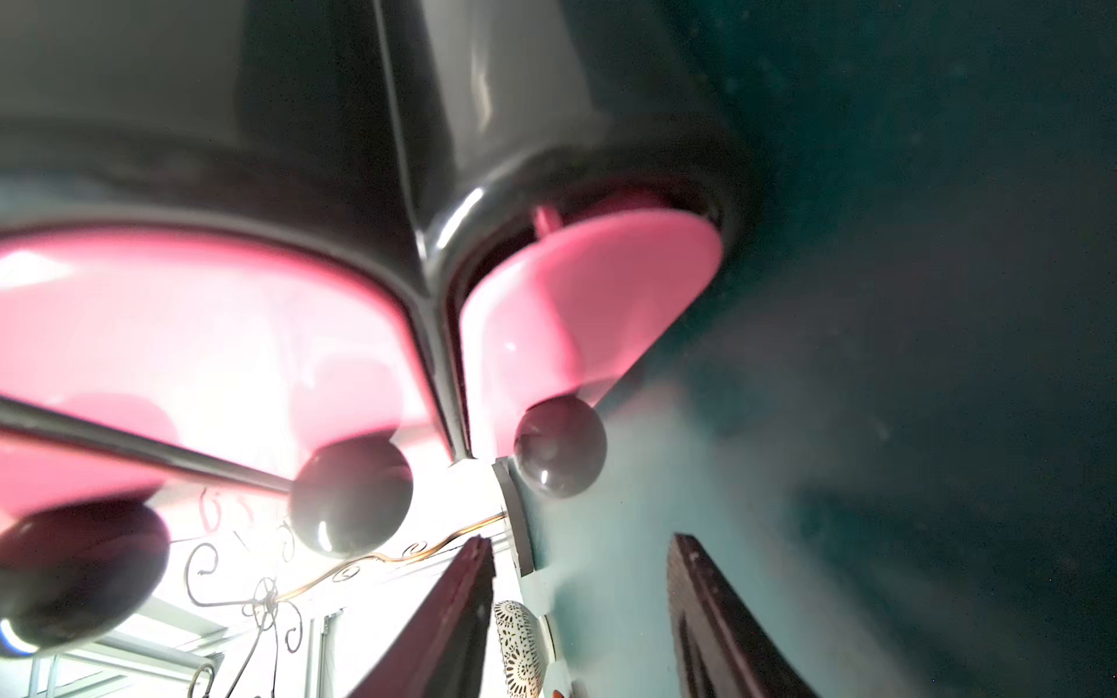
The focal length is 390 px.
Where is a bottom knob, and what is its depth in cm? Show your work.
Pixel: (559, 443)
Edge pixels: (545, 402), (576, 494)
Span in pixels = sqrt((576 - 545)**2 + (494 - 402)**2) = 97 px
Actual span ~ 2.9 cm
Distance = focal length * actual span / span in pixels = 390 * 2.9 / 97 = 11.7 cm
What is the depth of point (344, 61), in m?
0.053
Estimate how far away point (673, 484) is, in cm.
12.9
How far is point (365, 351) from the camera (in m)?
0.071
